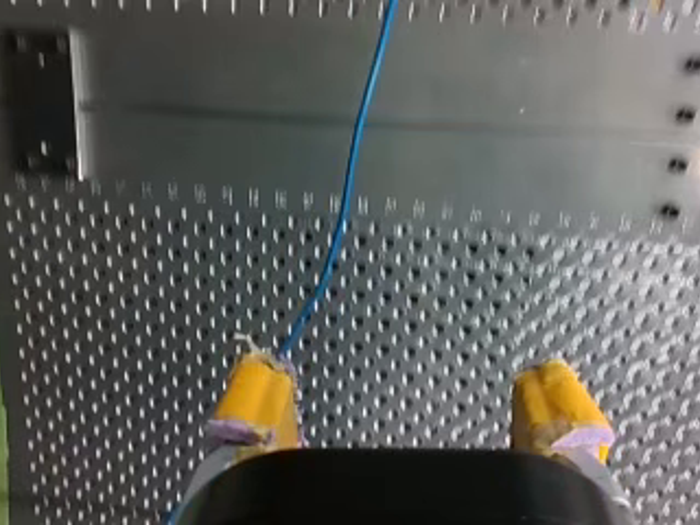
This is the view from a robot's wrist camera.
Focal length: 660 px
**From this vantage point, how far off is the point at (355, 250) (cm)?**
47 centimetres

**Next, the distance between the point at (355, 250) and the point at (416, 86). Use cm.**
12 centimetres

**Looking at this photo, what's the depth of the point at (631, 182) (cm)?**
43 centimetres

